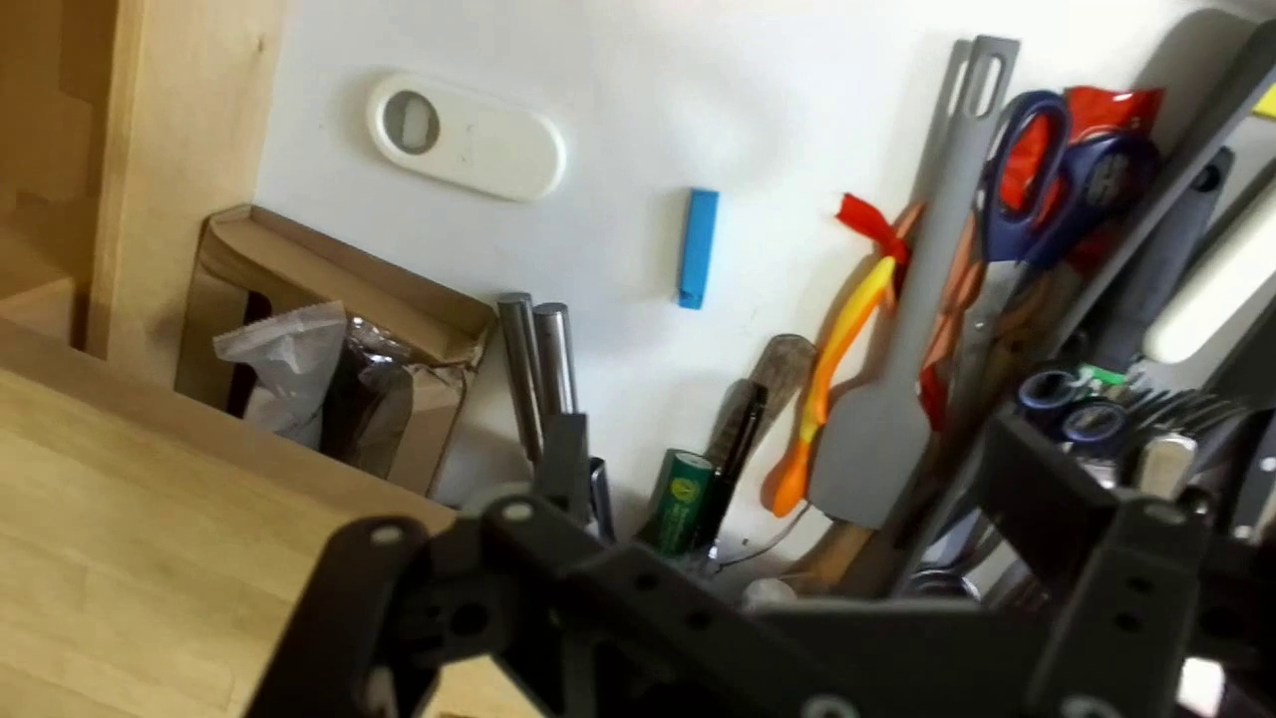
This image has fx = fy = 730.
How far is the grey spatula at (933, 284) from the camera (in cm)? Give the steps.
Physical size ~ 22.2 cm
Edge pixels: (843, 520), (997, 121)
Size in the image = sqrt((997 - 843)**2 + (520 - 121)**2) = 428 px
Distance from the camera = focal length * physical size / size in the image = 730 * 22.2 / 428 = 37.9 cm
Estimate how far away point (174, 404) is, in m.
0.255
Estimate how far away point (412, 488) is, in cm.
41.0
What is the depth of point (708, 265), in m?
0.380
